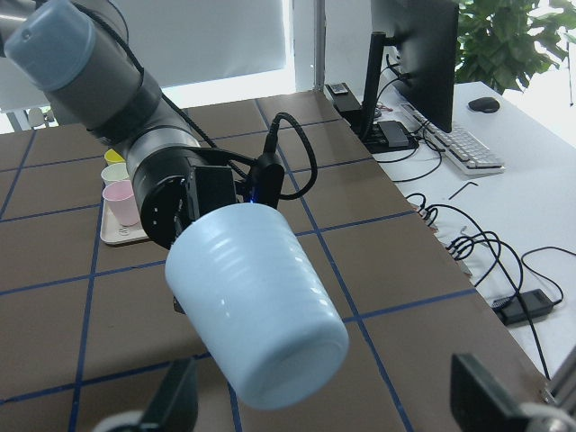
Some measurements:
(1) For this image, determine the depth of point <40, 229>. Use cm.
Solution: 96.7 cm from the camera.
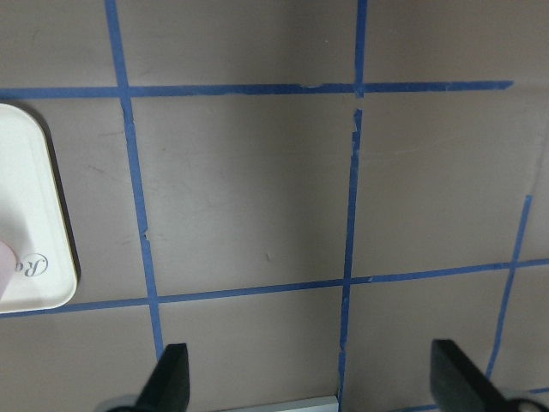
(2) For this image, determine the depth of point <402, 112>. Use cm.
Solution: 44.5 cm from the camera.
